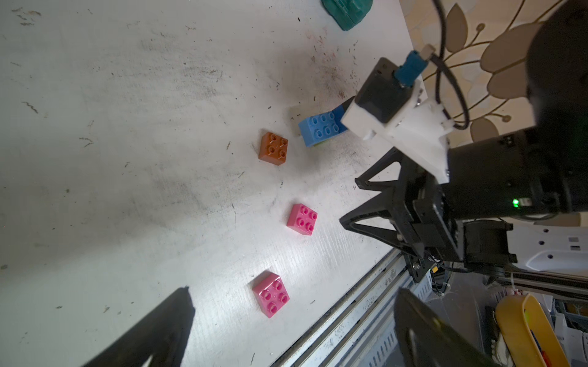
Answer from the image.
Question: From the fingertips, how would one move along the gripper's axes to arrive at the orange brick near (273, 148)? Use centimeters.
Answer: Looks like 2.4 cm to the left, 0.6 cm up and 19.2 cm forward.

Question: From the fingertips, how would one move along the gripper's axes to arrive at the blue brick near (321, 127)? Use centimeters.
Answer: Looks like 3.7 cm to the right, 2.9 cm up and 20.4 cm forward.

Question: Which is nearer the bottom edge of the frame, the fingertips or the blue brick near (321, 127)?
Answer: The fingertips are closer to the bottom edge than the blue brick near (321, 127).

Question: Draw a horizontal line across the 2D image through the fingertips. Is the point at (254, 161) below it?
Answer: No.

